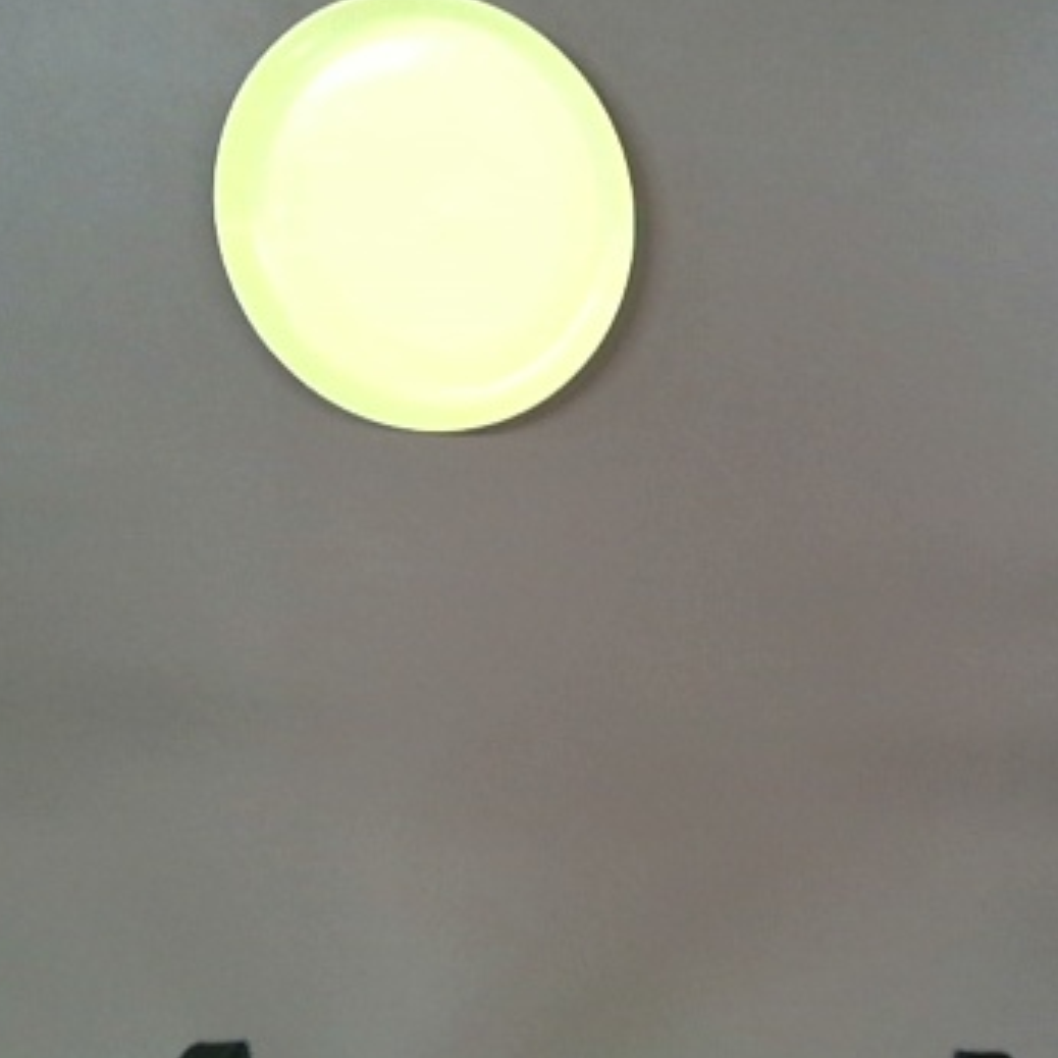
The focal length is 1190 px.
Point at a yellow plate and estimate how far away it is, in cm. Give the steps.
Position in the image: (423, 172)
Edges: (267, 53), (578, 364)
Size in pixels = √((578 − 267)² + (364 − 53)²) = 440 px
Physical size ≈ 18.5 cm
Depth = focal length × physical size / size in pixels = 1190 × 18.5 / 440 = 50.0 cm
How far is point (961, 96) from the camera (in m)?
0.523
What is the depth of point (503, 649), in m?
0.607
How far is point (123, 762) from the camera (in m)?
0.625
